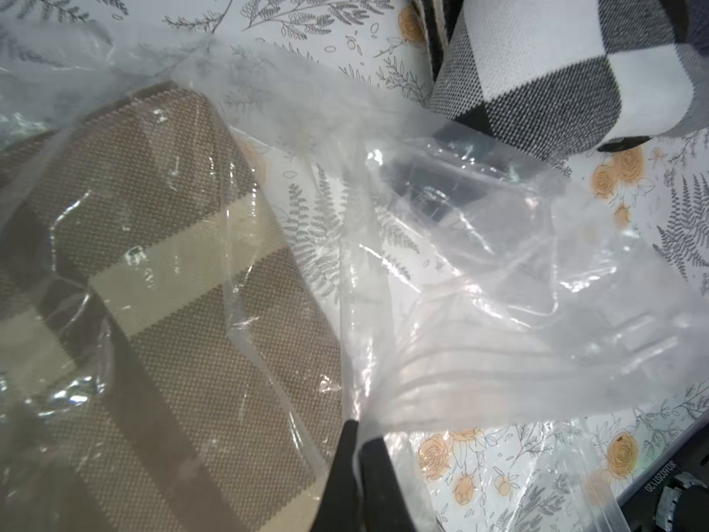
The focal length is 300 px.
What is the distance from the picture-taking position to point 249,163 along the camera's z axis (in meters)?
0.19

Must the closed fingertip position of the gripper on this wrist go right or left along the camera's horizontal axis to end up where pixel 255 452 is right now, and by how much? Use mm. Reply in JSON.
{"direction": "left", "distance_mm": 53}

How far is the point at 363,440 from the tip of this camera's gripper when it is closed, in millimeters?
13

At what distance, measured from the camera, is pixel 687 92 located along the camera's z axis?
184 mm

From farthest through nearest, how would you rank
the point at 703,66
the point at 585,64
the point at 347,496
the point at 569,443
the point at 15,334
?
the point at 569,443
the point at 703,66
the point at 585,64
the point at 15,334
the point at 347,496

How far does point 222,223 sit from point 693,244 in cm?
46.2

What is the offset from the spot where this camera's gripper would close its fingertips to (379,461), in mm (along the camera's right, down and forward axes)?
(5, -4, -21)

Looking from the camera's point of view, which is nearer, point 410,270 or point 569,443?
point 410,270

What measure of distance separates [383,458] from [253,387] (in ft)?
0.34

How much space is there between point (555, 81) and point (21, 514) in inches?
12.90

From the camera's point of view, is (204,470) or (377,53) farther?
(377,53)

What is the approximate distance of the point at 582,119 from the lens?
0.17m

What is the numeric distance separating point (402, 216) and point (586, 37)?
138mm

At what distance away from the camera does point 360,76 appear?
216 mm

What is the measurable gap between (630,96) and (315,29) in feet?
0.65

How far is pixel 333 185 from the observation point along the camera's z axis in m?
0.21

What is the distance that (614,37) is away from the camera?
0.546 feet

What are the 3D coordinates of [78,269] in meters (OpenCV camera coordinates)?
(-0.127, 0.002, 0.138)

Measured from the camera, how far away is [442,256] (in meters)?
0.23

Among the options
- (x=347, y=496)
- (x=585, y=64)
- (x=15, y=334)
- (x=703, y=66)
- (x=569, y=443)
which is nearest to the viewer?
(x=347, y=496)

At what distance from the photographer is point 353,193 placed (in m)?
0.21

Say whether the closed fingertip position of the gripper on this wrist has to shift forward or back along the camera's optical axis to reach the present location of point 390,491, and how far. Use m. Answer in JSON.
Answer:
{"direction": "back", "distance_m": 0.029}

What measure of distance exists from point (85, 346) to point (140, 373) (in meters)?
0.03

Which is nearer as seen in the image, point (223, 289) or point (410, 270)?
point (223, 289)

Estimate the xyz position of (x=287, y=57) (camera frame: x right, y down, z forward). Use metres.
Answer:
(-0.045, -0.132, 0.202)

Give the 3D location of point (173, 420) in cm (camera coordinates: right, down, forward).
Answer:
(-8.9, 7.1, 14.8)

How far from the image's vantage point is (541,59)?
167 millimetres
